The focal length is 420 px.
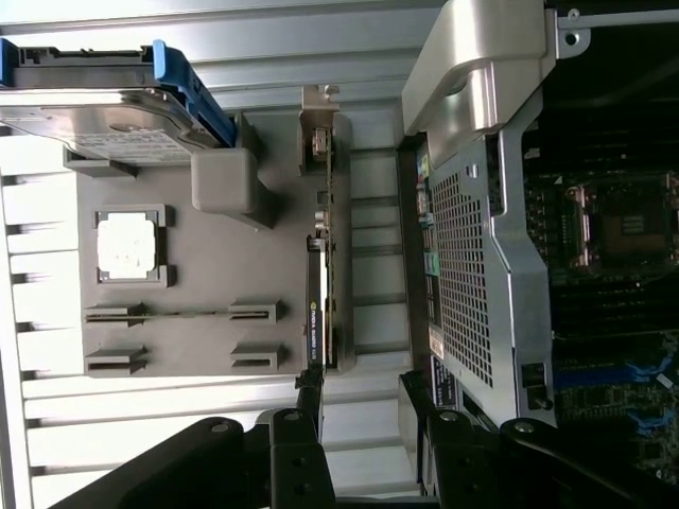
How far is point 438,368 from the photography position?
324mm

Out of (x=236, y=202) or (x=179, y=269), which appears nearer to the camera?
(x=236, y=202)

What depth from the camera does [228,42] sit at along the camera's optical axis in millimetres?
337

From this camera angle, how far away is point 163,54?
0.568 feet

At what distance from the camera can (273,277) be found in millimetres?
336

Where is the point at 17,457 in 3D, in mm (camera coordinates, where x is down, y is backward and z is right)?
(165, -344, -267)

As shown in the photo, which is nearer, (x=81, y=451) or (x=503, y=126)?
(x=503, y=126)

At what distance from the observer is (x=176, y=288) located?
33.4cm

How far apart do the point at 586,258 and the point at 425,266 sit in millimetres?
126

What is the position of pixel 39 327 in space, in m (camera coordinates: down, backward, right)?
(0.056, -0.342, -0.247)

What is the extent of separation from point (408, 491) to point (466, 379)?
0.523 feet

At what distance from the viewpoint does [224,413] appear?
34.3 cm

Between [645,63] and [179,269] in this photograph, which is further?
[179,269]

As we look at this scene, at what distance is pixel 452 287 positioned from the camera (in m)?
0.258

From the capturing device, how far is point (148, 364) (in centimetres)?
33.5

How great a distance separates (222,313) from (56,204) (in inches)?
6.57

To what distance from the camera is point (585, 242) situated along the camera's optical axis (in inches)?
12.65

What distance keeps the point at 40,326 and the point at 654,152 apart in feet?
1.680

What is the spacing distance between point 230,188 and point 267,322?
0.144 meters

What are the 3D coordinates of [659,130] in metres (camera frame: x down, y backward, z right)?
(-0.100, -0.321, 0.249)

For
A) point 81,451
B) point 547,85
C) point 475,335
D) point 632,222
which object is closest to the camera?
point 475,335

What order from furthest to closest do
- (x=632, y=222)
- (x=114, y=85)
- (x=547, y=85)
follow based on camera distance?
(x=632, y=222), (x=547, y=85), (x=114, y=85)

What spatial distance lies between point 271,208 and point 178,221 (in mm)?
80
